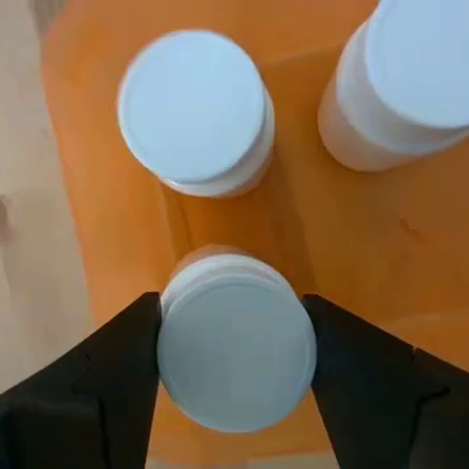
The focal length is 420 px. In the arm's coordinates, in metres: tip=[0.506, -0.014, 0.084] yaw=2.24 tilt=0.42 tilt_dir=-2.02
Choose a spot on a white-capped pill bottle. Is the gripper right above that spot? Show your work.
White-capped pill bottle: at (236, 355)
Going straight down, the gripper lands at: (232, 312)
Error right in the picture ~ 0.002 m
Error up in the picture ~ -0.008 m
Picture right, in the arm's axes = (cos(yaw), sin(yaw)) = (cos(2.24), sin(2.24)) = (-0.620, 0.784)
Picture up, in the arm's axes = (-sin(yaw), cos(yaw)) = (-0.784, -0.620)
Move = error right * picture right + error up * picture up = 0.002 * (-0.620, 0.784) + (-0.008) * (-0.784, -0.620) = (0.005, 0.007) m
Goal = tip + move = (0.506, -0.014) + (0.005, 0.007) = (0.511, -0.007) m
Length of the move = sqrt(0.005**2 + 0.007**2) = 0.009 m
Lined up (within 0.02 m)? 0.009 < 0.02, so yes
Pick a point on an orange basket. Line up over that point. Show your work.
Orange basket: at (451, 274)
Going straight down, the gripper lands at: (232, 312)
Error right in the picture ~ 0.080 m
Error up in the picture ~ 0.007 m
Picture right, in the arm's axes = (cos(yaw), sin(yaw)) = (cos(2.24), sin(2.24)) = (-0.620, 0.784)
Picture up, in the arm's axes = (-sin(yaw), cos(yaw)) = (-0.784, -0.620)
Move = error right * picture right + error up * picture up = 0.080 * (-0.620, 0.784) + 0.007 * (-0.784, -0.620) = (-0.055, 0.058) m
Goal = tip + move = (0.506, -0.014) + (-0.055, 0.058) = (0.451, 0.044) m
Length of the move = sqrt((-0.055)**2 + 0.058**2) = 0.080 m
Lined up to begin with (within 0.02 m)? 0.080 >= 0.02, so no
